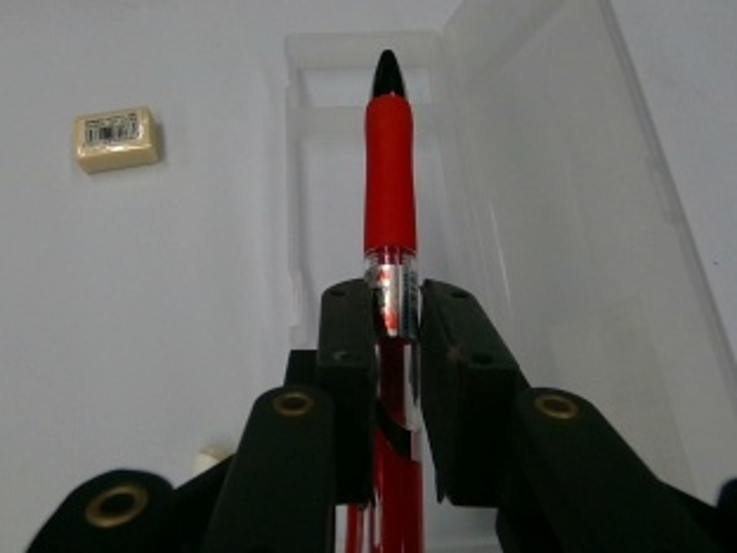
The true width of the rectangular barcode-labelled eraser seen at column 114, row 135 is 1.3 in.
